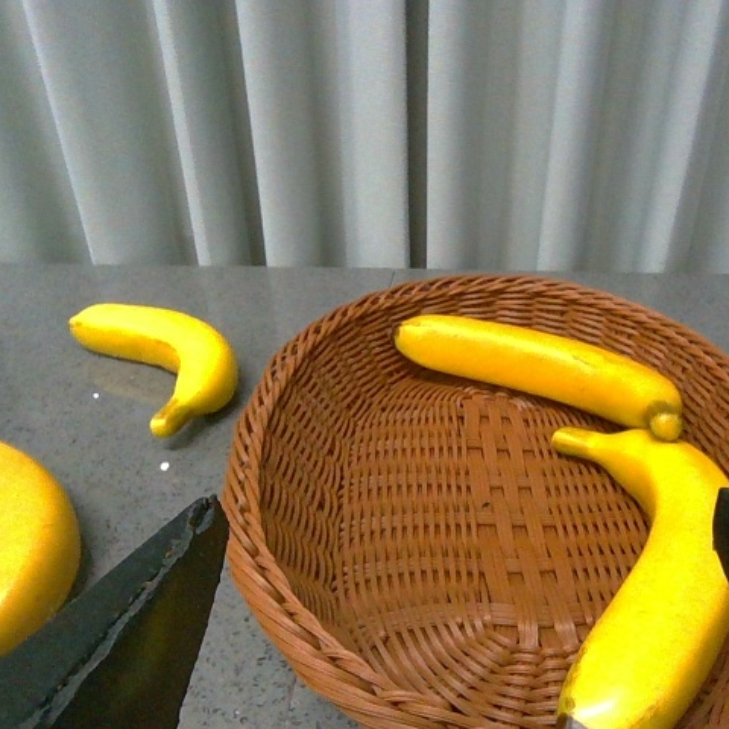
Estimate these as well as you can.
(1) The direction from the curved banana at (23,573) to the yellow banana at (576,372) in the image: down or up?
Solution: up
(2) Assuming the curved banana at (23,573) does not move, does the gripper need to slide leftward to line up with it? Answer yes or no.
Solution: yes
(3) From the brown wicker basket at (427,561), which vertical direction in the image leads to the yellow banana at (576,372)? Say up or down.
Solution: up
